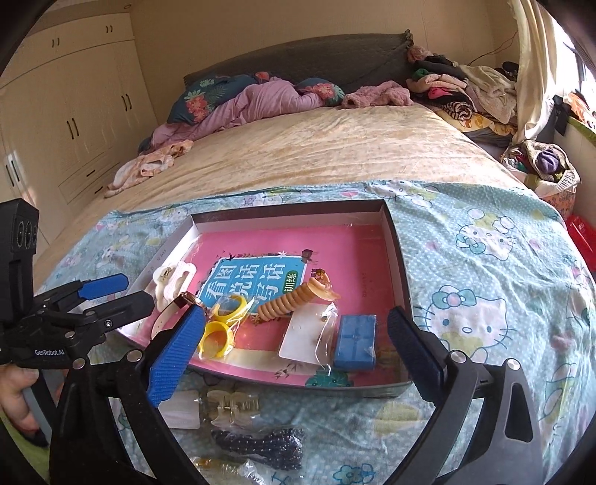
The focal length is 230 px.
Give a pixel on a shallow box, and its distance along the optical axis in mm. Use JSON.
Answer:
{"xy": [394, 238], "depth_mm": 220}

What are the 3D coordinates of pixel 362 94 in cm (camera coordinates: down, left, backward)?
(-87.7, -38.8, -109.2)

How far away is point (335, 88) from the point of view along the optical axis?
117.6 cm

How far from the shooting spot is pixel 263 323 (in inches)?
8.19

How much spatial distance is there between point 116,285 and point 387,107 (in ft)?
4.350

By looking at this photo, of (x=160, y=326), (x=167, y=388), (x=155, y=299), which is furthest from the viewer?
(x=155, y=299)

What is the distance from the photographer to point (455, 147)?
49.5 cm

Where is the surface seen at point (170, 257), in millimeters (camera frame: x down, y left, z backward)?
(19, 184, -298)

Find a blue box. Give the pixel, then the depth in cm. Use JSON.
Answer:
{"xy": [354, 341], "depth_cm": 15.2}

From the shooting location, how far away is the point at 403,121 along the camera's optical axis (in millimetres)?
740

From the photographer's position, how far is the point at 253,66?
1.511 m

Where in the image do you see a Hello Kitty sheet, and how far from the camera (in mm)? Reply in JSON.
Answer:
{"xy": [484, 269], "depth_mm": 195}

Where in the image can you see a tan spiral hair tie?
(294, 302)

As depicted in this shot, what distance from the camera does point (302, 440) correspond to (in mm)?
125

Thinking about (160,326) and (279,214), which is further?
(279,214)

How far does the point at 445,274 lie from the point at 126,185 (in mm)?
1209

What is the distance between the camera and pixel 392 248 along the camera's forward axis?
0.230 m

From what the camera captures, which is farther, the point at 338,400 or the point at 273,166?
the point at 273,166

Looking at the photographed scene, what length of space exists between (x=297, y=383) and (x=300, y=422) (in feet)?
0.111

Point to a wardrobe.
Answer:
(67,111)

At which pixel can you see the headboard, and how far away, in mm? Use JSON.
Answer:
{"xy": [348, 59], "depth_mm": 1332}

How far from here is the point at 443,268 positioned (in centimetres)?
21.3

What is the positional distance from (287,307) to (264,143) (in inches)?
26.16
